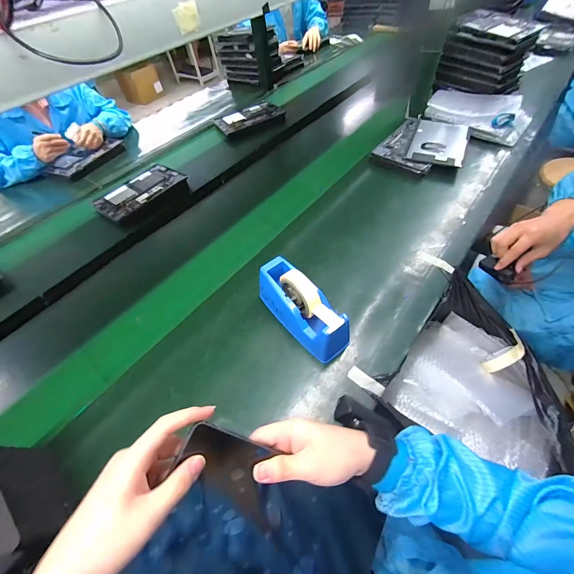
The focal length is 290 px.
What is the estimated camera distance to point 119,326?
589mm

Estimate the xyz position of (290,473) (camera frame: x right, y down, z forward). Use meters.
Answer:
(0.003, 0.185, 0.283)

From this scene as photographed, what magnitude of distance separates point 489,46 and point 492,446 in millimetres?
1189

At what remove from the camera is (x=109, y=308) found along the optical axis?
808 mm

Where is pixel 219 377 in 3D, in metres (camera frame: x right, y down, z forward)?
(-0.121, 0.163, 0.511)

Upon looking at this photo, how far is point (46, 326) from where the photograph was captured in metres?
0.718

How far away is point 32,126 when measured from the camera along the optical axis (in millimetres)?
1006

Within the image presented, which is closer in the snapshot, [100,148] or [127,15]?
[127,15]

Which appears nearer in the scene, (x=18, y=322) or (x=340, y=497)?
(x=340, y=497)

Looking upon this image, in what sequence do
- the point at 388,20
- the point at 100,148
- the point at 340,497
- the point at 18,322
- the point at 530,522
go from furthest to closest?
the point at 388,20
the point at 100,148
the point at 18,322
the point at 340,497
the point at 530,522

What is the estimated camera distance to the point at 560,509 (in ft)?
0.892

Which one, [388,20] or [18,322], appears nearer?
[18,322]

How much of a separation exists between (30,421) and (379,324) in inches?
24.82

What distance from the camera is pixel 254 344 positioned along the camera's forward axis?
1.814 ft

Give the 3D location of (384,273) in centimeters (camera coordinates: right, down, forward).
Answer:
(22.3, -3.1, 65.0)

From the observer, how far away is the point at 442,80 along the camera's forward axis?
3.601 ft

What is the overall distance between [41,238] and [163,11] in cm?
78.0

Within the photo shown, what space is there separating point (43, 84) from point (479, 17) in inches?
55.74

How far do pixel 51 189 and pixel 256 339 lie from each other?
107.7 centimetres

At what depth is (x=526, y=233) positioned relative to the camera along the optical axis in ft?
1.773

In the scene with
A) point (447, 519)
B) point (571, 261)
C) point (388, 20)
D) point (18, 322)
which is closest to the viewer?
point (447, 519)

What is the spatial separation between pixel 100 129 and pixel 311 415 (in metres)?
1.246

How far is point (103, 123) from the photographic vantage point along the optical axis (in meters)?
1.084
